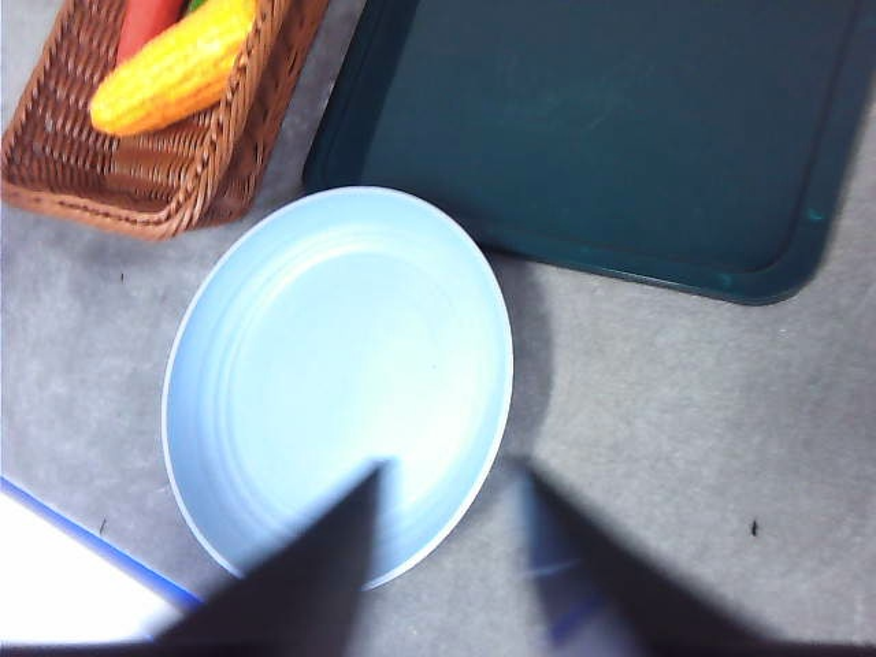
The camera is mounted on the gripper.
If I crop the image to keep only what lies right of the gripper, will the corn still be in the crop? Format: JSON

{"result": "no"}

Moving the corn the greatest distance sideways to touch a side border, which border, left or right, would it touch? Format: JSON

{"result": "right"}

